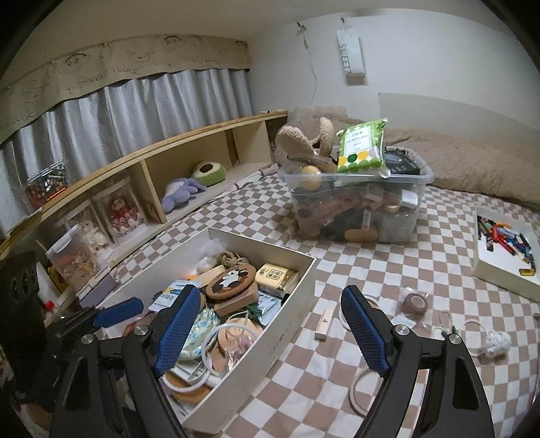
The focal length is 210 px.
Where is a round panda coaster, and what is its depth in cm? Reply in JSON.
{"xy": [229, 283], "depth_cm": 33.6}
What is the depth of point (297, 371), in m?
0.265
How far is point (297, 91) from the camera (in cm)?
111.0
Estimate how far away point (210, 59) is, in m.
0.902
